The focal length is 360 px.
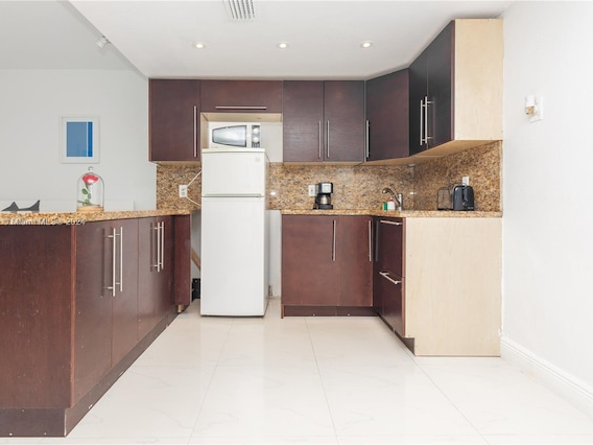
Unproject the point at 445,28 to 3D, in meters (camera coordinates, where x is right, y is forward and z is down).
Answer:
(0.94, 2.32, -1.23)

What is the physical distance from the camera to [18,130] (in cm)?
363

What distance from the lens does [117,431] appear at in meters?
1.36

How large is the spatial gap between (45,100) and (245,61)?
7.61ft

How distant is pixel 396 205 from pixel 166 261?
6.82ft

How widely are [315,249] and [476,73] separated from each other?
163cm

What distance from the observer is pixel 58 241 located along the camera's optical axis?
4.29ft

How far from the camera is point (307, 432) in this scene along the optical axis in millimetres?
1376

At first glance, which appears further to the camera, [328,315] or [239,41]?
[328,315]

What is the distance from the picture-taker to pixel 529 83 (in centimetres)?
194

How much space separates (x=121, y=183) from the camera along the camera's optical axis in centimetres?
363

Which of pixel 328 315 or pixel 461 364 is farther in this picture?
pixel 328 315

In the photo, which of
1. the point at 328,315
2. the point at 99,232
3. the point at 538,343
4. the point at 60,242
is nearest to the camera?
the point at 60,242

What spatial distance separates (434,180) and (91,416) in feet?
9.45

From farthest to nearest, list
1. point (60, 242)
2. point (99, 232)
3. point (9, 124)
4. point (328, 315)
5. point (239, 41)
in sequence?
point (9, 124), point (328, 315), point (239, 41), point (99, 232), point (60, 242)

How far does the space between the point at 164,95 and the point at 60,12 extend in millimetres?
903

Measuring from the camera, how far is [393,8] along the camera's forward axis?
83.8 inches

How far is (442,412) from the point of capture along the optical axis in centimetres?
155

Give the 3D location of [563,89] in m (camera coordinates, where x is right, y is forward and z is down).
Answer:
(1.22, 1.70, -0.61)

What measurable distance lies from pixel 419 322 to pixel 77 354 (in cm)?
178

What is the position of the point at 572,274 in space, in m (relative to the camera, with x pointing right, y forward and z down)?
(1.22, 1.64, 0.23)

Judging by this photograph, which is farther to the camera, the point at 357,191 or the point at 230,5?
the point at 357,191

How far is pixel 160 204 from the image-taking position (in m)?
3.60
